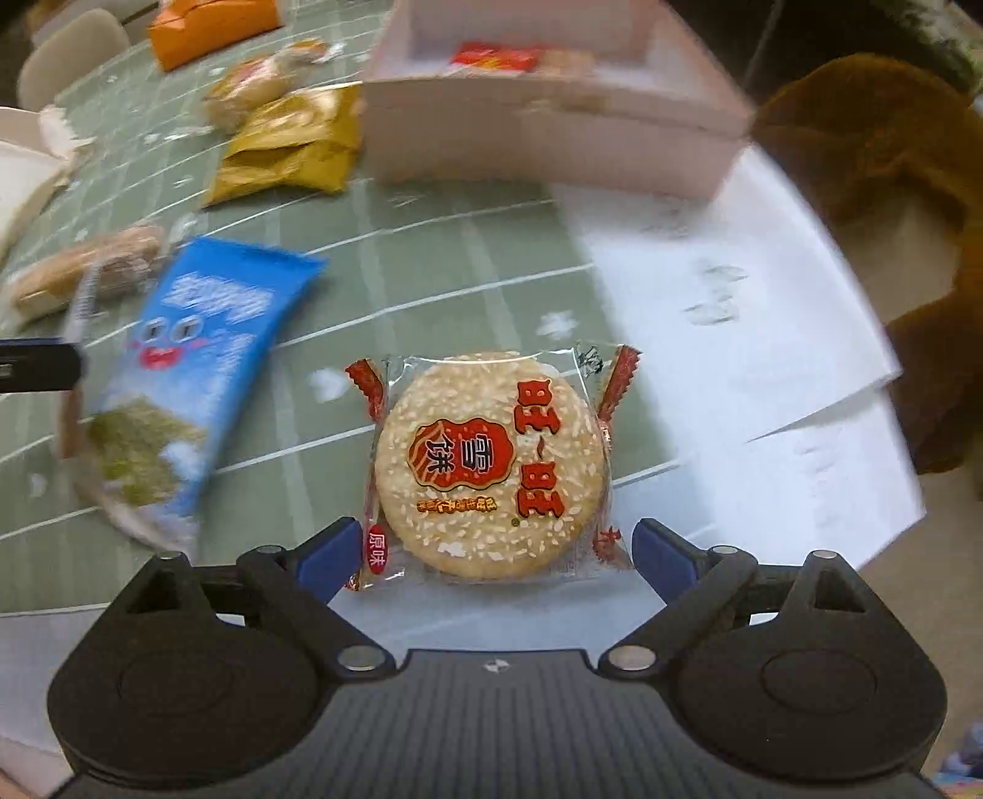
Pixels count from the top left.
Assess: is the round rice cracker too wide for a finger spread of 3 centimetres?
Yep
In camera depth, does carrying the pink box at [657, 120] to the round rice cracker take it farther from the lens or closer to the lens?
Closer
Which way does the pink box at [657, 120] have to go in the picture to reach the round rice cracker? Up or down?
Down
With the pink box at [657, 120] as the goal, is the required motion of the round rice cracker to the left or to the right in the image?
Right
